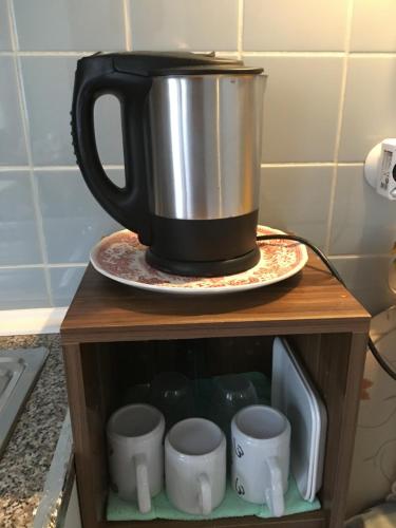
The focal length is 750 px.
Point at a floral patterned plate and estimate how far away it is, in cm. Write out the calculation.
Pixel: (144, 277)
Edges: (93, 264), (302, 266)
Size in pixels = sqrt((302 - 93)**2 + (266 - 264)**2) = 209 px
True size ~ 24.0 cm
Distance = focal length * true size / size in pixels = 750 * 24.0 / 209 = 86.1 cm
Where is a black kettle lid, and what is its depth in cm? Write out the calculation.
Pixel: (172, 62)
Edges: (81, 60), (261, 69)
Size in pixels = sqrt((261 - 81)**2 + (69 - 60)**2) = 180 px
True size ~ 18.5 cm
Distance = focal length * true size / size in pixels = 750 * 18.5 / 180 = 77.1 cm
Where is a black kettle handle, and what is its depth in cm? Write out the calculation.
Pixel: (132, 142)
Edges: (98, 61), (143, 243)
Size in pixels = sqrt((143 - 98)**2 + (243 - 61)**2) = 187 px
True size ~ 20.2 cm
Distance = focal length * true size / size in pixels = 750 * 20.2 / 187 = 81.0 cm
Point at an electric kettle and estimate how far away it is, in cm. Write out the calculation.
Pixel: (177, 155)
Edges: (137, 52), (224, 274)
Size in pixels = sqrt((224 - 137)**2 + (274 - 52)**2) = 238 px
True size ~ 25.4 cm
Distance = focal length * true size / size in pixels = 750 * 25.4 / 238 = 80.0 cm
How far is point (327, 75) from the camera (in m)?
0.981
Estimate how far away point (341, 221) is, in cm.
105.3
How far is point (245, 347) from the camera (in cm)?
109.9
